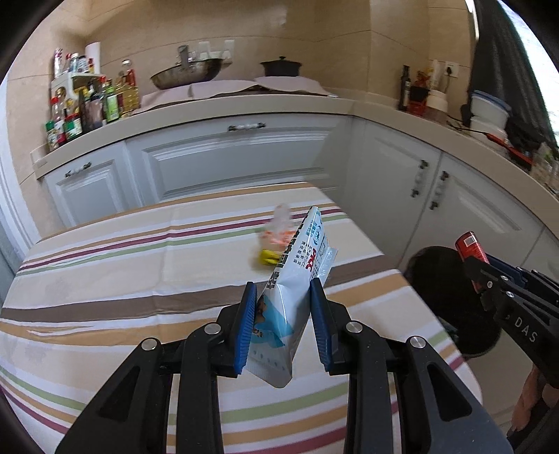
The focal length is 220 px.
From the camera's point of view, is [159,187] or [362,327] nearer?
[362,327]

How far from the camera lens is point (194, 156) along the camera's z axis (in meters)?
0.61

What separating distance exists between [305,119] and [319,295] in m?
0.70

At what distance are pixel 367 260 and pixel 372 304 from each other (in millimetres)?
71

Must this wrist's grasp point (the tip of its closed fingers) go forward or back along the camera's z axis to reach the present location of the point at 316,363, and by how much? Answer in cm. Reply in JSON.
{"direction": "forward", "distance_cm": 3.6}

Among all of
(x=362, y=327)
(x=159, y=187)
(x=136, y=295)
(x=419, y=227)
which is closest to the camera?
(x=362, y=327)

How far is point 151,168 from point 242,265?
54.4 centimetres

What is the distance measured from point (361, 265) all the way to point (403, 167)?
18.76 inches

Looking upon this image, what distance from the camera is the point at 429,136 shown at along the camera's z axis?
1.373ft

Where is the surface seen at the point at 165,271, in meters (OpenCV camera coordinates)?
(-0.152, 0.049, 0.247)

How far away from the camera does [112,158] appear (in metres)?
0.48

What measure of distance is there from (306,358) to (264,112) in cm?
64.9

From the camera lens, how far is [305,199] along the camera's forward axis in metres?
0.40

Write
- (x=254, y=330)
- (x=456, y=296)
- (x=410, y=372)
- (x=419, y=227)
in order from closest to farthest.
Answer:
(x=410, y=372), (x=254, y=330), (x=456, y=296), (x=419, y=227)

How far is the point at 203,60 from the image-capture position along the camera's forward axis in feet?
1.81

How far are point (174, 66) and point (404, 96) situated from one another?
96.0 cm

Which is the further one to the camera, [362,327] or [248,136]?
[248,136]

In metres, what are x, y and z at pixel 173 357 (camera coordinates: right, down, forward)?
(-0.041, 0.046, 0.062)

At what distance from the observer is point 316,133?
0.71m

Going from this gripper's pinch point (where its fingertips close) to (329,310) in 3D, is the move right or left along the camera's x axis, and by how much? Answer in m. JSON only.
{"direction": "right", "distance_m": 0.021}

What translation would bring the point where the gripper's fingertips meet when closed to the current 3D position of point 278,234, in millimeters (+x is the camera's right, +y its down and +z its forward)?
(-5, -34, 142)

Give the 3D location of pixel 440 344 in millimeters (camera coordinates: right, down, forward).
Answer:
(174, 122, 164)

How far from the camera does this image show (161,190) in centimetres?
63.2

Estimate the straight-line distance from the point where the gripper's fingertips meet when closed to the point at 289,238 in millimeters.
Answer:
151

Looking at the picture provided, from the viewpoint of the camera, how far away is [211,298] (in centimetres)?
22.1

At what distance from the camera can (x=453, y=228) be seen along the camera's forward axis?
0.44 m

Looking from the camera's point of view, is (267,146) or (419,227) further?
(267,146)
